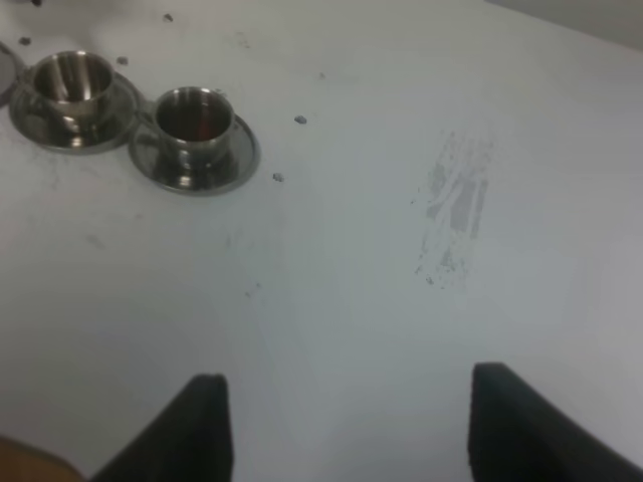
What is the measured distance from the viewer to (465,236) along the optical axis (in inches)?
18.49

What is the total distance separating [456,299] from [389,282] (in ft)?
0.16

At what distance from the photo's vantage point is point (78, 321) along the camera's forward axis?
375mm

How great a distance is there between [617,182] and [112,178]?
0.42 metres

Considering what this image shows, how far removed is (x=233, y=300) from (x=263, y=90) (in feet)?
0.69

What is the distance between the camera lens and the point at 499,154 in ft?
1.74

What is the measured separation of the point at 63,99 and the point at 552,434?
0.45m

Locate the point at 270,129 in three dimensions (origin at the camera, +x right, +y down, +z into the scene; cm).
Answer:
(-4.4, -9.3, 50.3)

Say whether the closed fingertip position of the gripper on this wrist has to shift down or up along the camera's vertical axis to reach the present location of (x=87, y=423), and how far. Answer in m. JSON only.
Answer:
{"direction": "down", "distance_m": 0.070}

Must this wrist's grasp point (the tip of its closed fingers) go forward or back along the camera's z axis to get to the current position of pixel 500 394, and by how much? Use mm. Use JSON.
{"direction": "back", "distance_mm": 19}

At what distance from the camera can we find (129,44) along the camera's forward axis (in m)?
0.53

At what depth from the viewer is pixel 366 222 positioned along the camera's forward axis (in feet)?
1.51

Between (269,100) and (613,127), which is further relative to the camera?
(613,127)

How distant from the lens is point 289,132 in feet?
1.66

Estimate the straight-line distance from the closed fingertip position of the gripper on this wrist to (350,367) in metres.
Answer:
0.27

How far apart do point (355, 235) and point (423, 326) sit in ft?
0.28

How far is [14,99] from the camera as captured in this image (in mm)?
461

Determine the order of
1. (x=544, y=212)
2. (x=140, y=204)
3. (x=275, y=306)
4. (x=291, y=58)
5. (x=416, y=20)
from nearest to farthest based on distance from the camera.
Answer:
(x=275, y=306) → (x=140, y=204) → (x=544, y=212) → (x=291, y=58) → (x=416, y=20)

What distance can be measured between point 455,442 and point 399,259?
0.13m

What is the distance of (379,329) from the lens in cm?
40.8

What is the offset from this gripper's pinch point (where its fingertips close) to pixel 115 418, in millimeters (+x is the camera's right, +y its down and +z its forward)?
(-119, 68, 225)

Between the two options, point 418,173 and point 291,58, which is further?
point 291,58

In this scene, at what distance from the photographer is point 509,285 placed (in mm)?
448

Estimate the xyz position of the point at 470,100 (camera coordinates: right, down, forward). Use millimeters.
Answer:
(135, -131, 569)

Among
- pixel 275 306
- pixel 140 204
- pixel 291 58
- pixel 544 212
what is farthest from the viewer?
pixel 291 58

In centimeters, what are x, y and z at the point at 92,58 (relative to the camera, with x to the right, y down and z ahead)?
(-17.0, -13.5, 45.3)

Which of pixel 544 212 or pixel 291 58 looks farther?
pixel 291 58
